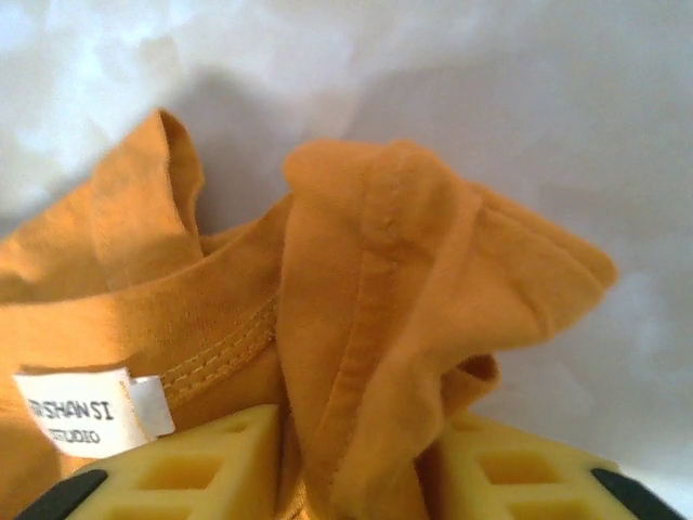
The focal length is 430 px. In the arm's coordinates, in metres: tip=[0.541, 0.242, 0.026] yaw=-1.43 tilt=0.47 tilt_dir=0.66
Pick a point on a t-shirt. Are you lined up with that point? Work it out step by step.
T-shirt: pixel (390, 282)
Where the gripper would land: (349, 425)
Offset right in the picture: about 0.012 m
Offset up in the picture: about 0.033 m
Picture right, in the arm's axes = (cos(yaw), sin(yaw)) = (cos(-1.43), sin(-1.43)) = (0.140, -0.990)
Picture up, in the arm's axes = (-sin(yaw), cos(yaw)) = (0.990, 0.140)
Move = offset right * picture right + offset up * picture up = 0.012 * (0.140, -0.990) + 0.033 * (0.990, 0.140) = (0.034, -0.007) m
New position = tip + move = (0.541, 0.242) + (0.034, -0.007) = (0.575, 0.235) m
Distance to move = sqrt(0.034^2 + (-0.007)^2) = 0.035 m
Lined up (within 0.02 m)? 0.035 >= 0.02, so no
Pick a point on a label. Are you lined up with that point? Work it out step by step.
Label: pixel (81, 417)
Where the gripper would land: (349, 425)
Offset right in the picture: about -0.049 m
Offset up in the picture: about 0.005 m
Picture right, in the arm's axes = (cos(yaw), sin(yaw)) = (cos(-1.43), sin(-1.43)) = (0.140, -0.990)
Picture up, in the arm's axes = (-sin(yaw), cos(yaw)) = (0.990, 0.140)
Move = offset right * picture right + offset up * picture up = -0.049 * (0.140, -0.990) + 0.005 * (0.990, 0.140) = (-0.002, 0.049) m
New position = tip + move = (0.541, 0.242) + (-0.002, 0.049) = (0.539, 0.291) m
Distance to move = sqrt((-0.002)^2 + 0.049^2) = 0.049 m
Lined up (within 0.02 m)? 0.049 >= 0.02, so no
